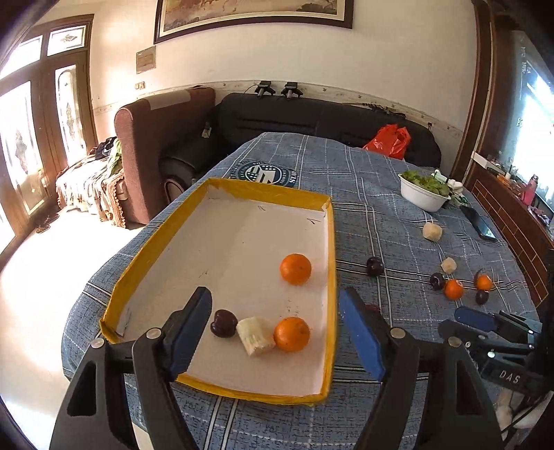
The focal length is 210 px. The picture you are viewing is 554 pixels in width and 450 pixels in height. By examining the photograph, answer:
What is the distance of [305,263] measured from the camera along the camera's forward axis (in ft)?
0.819

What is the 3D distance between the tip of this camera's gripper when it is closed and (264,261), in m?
0.155

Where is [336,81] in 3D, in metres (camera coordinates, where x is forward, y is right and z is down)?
(1.350, 0.484, -1.229)

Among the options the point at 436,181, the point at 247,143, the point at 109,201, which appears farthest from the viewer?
the point at 109,201

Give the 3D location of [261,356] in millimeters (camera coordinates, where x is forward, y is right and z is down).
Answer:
(184, -14, 121)

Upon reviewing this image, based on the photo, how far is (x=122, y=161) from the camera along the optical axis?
41.96 inches

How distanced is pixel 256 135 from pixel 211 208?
1.321m

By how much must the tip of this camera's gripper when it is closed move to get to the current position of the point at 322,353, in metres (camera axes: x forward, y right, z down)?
(0.060, 0.048, 0.088)

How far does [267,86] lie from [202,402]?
1.840m

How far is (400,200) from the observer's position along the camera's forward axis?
41.9 cm

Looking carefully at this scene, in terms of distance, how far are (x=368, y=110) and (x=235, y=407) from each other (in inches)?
71.47

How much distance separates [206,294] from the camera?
0.359ft

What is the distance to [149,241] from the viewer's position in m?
0.235

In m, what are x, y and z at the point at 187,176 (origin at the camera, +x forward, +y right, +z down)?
(1.232, -0.558, -0.362)

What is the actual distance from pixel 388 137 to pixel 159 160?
144.8cm

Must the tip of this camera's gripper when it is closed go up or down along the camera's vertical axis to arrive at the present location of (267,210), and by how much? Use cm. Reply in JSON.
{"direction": "up", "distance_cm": 7.4}

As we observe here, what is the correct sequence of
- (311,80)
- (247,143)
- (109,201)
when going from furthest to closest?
1. (311,80)
2. (109,201)
3. (247,143)

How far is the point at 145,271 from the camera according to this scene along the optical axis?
0.231m

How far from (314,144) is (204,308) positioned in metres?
0.700

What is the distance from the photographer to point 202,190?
1.181ft

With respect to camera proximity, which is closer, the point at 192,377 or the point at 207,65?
the point at 192,377

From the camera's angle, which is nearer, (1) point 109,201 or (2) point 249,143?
(2) point 249,143

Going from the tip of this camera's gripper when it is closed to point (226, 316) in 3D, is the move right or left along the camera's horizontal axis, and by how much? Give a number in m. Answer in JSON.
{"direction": "left", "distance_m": 0.048}

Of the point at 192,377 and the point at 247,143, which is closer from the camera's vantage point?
the point at 192,377

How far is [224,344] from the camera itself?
0.190m

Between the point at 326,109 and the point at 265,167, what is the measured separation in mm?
1221

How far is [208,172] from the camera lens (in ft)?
1.593
